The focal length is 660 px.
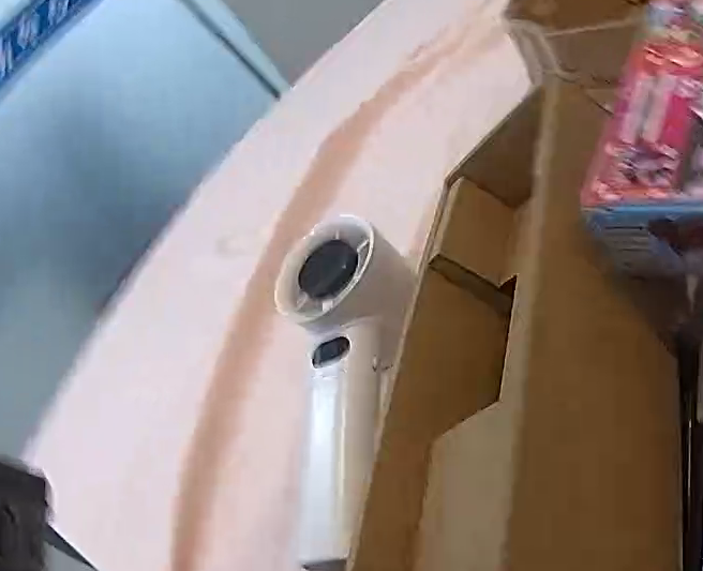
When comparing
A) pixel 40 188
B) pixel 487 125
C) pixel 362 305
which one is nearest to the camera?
pixel 362 305

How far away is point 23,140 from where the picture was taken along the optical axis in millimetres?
1521

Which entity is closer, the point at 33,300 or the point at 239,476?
the point at 239,476

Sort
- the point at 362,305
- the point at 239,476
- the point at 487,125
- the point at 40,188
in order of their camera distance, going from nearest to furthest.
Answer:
the point at 362,305 < the point at 239,476 < the point at 487,125 < the point at 40,188

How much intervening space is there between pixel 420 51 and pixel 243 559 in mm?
556

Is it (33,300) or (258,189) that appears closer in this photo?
(258,189)

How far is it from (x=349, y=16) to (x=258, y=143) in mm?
871

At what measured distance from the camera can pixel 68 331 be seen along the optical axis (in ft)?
5.55

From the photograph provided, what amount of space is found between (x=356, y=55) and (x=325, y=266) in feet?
2.02

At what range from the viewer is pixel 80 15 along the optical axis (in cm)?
149.9

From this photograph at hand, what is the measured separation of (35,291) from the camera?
1620 mm

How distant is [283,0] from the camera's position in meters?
1.61

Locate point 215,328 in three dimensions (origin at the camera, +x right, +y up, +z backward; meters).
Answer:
(-0.107, -0.030, -0.515)

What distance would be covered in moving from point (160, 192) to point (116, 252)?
19.8 cm

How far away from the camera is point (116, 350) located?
0.62 m

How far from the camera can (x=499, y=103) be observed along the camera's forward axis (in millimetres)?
492

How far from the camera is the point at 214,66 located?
1.79m

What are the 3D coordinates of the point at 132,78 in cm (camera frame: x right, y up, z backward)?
(-60.5, 56.6, -165.7)

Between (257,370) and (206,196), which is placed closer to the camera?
(257,370)

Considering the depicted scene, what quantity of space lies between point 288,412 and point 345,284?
0.12 m

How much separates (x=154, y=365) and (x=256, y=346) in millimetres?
139

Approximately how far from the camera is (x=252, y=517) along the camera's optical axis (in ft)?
1.11

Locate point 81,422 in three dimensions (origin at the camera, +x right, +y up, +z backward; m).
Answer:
(-0.257, -0.112, -0.577)
